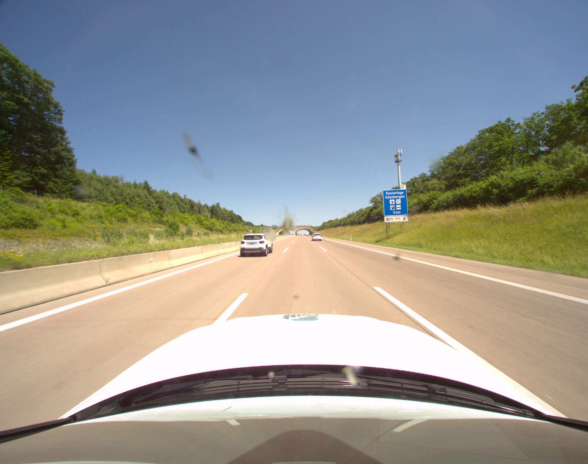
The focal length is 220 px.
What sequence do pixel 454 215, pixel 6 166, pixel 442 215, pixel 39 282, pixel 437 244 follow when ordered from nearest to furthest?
pixel 39 282, pixel 437 244, pixel 454 215, pixel 442 215, pixel 6 166

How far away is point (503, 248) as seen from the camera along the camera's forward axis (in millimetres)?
12909

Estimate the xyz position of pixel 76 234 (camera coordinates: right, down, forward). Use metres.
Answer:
(-32.84, 0.58, 32.58)

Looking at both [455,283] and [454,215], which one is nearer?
[455,283]

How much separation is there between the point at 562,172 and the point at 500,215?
593 centimetres

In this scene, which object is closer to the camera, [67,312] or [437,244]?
[67,312]

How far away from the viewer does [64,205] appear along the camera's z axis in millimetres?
39079

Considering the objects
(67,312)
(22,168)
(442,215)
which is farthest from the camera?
(22,168)

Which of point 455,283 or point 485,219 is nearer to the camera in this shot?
point 455,283

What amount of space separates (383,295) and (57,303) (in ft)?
25.0

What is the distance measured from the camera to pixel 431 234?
23400 millimetres

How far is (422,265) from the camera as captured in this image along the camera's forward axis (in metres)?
9.70

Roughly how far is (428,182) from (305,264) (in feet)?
255

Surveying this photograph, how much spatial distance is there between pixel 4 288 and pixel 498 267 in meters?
14.8

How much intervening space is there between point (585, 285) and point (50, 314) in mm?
12691

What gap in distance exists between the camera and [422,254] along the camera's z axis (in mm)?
14243

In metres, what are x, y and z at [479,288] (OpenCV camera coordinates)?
(4.74, 1.49, 5.75)

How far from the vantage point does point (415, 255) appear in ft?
45.6

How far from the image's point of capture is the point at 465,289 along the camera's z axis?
18.3 ft

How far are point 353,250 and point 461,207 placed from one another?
2072 centimetres

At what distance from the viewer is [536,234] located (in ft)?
42.8

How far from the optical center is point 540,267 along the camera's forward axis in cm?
839

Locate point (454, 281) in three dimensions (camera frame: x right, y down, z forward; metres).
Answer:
(4.57, 1.48, 6.44)
